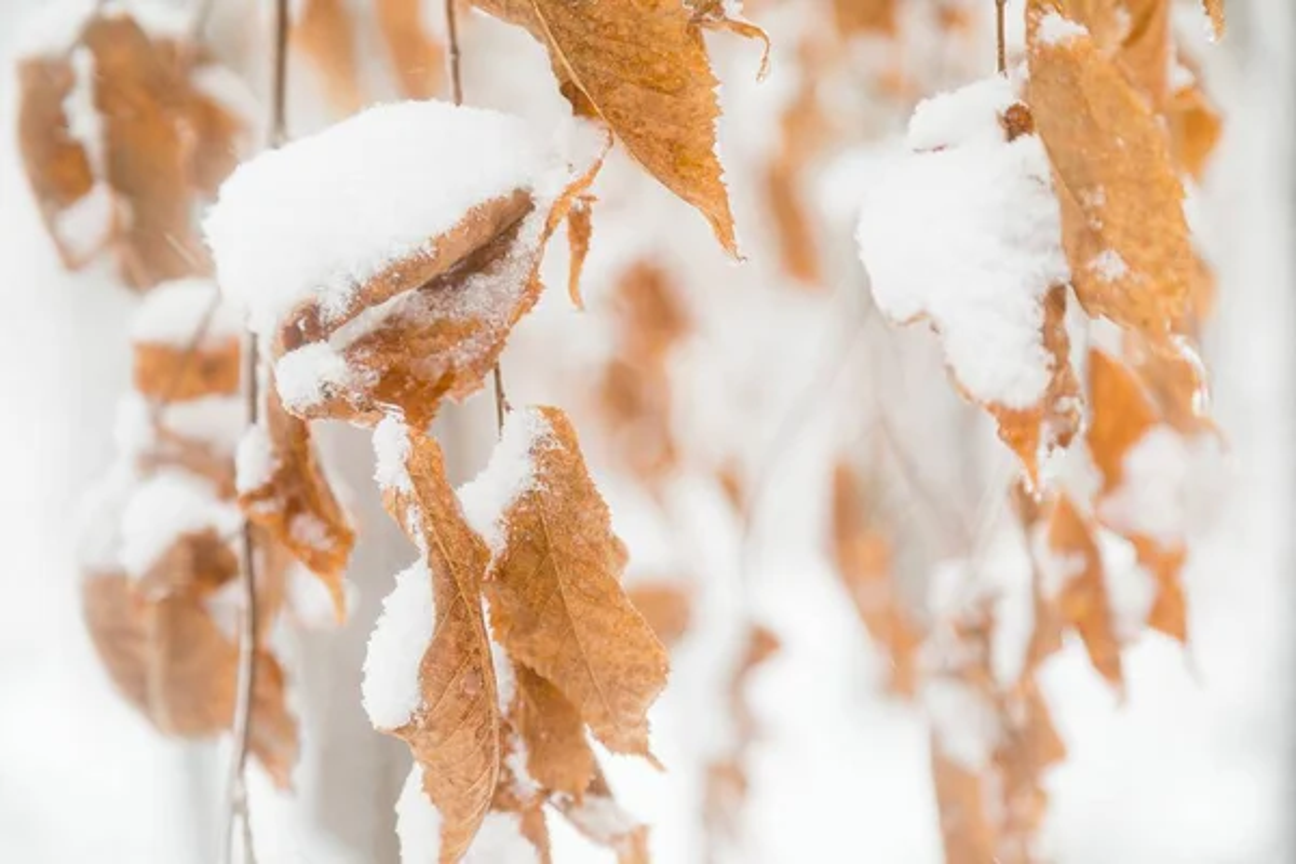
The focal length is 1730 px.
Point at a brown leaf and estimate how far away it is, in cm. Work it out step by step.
Location: (573, 595)
Edge pixels: (521, 417), (621, 750)
Apparent span = sqrt((621 - 521)**2 + (750 - 417)**2) = 348 px
True span ~ 5.7 cm
Distance = focal length * true span / apparent span = 1730 * 5.7 / 348 = 28.3 cm
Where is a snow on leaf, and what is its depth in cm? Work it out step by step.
Location: (981, 260)
Edge pixels: (938, 100), (1033, 476)
Apparent span = sqrt((1033 - 938)**2 + (476 - 100)**2) = 388 px
True span ~ 6.8 cm
Distance = focal length * true span / apparent span = 1730 * 6.8 / 388 = 30.3 cm
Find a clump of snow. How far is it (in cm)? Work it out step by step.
Location: (363, 201)
Edge pixels: (217, 266), (528, 128)
Apparent span = sqrt((528 - 217)**2 + (266 - 128)**2) = 340 px
True span ~ 5.5 cm
Distance = focal length * true span / apparent span = 1730 * 5.5 / 340 = 28.0 cm
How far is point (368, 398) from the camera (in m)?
0.267
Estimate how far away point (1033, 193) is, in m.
0.303
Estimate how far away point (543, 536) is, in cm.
28.3
